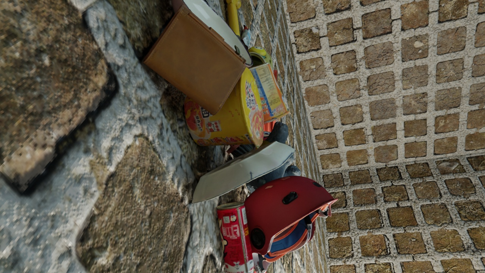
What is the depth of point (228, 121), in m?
0.559
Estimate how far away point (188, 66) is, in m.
0.494
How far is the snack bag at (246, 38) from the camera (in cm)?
107.5
